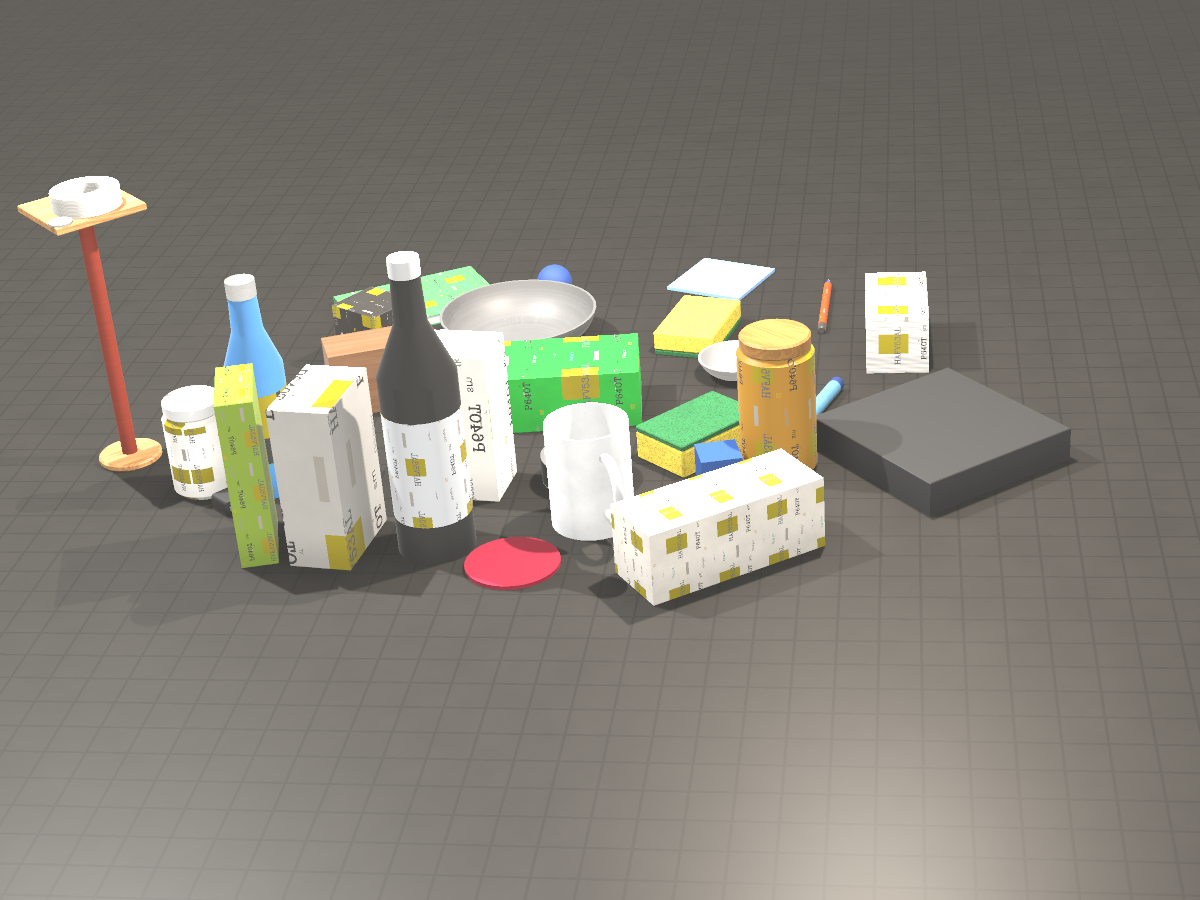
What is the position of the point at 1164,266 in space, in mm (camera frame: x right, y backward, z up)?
(677, -2492, 220)

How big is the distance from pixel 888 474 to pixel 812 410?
0.099m

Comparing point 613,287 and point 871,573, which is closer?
point 871,573

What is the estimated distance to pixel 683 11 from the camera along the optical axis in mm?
3620

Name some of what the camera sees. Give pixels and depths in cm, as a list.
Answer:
- mug (587, 467): 196.9 cm
- marker (828, 394): 222.0 cm

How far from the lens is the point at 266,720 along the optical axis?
5.816 feet

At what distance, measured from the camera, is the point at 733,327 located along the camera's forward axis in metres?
2.410

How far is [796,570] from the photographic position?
6.330ft

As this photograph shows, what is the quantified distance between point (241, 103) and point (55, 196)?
129.7 cm

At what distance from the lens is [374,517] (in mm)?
2038

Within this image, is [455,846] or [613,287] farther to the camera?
[613,287]

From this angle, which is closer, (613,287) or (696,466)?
(696,466)

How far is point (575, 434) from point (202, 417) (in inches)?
15.00

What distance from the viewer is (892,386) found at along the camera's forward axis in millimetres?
2257

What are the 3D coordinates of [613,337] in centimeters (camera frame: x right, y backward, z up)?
(1.5, -226.7, 12.3)

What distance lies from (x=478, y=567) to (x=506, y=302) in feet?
1.915

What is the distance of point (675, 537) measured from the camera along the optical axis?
6.144 feet

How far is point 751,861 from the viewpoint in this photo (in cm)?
156.1
